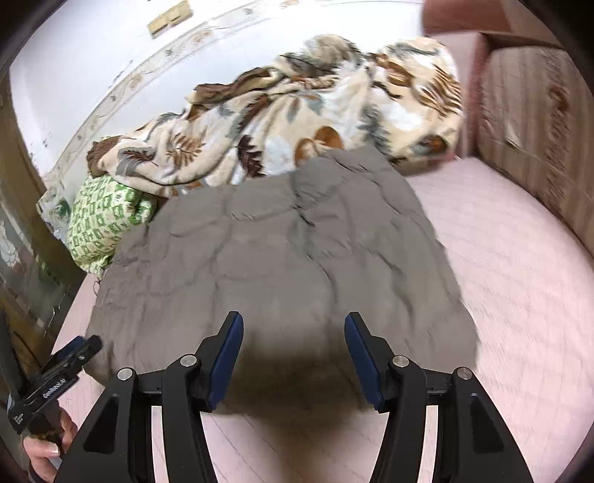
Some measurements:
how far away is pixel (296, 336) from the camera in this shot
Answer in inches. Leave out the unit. 6.4
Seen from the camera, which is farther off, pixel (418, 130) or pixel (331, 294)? pixel (418, 130)
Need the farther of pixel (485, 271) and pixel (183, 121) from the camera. pixel (183, 121)
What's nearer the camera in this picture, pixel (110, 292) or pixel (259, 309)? pixel (259, 309)
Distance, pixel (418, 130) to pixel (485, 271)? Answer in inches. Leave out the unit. 11.8
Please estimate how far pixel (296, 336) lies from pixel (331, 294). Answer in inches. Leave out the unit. 1.7
